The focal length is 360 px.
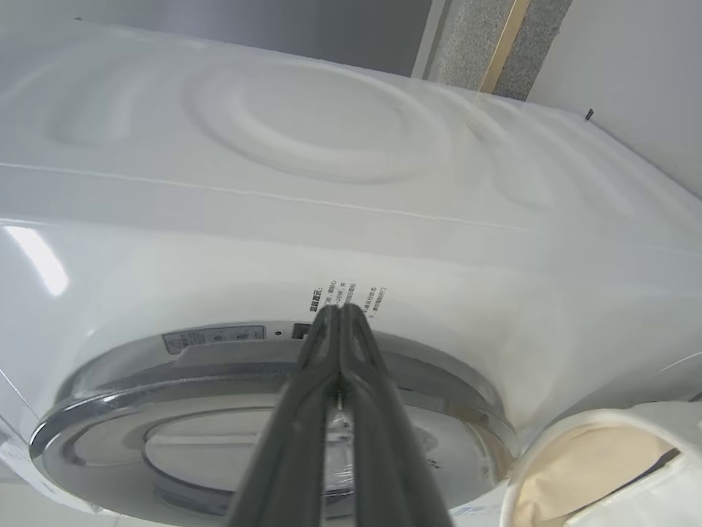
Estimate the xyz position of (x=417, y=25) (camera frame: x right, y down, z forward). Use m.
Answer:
(0.182, -0.657, 0.986)

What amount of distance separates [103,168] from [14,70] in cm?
21.0

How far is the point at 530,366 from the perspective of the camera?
1.040 feet

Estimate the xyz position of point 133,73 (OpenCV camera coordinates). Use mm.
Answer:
(-220, -192, 352)

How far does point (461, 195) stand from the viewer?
0.303 m

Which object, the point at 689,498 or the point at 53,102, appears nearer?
the point at 53,102

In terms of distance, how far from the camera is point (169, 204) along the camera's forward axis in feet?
0.694

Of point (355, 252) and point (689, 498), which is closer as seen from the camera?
point (355, 252)

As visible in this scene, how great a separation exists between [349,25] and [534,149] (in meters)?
0.771

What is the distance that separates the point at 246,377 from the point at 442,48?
3.288 ft

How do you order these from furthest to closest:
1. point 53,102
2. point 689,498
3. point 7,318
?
point 689,498
point 53,102
point 7,318

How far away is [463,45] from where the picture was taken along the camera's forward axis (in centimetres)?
84.6

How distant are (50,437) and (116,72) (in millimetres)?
335

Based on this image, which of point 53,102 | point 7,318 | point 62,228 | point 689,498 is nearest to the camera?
point 62,228

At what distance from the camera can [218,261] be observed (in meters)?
0.212

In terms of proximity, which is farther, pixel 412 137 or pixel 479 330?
pixel 412 137

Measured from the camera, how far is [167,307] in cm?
23.2

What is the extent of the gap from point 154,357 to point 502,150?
1.298 ft

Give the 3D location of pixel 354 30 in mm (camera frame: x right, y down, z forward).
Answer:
(9, -637, 975)

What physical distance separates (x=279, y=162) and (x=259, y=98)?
13.3 centimetres

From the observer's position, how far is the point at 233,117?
1.048ft

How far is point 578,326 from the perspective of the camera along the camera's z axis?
0.934 feet

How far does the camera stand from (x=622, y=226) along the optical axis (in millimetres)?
327
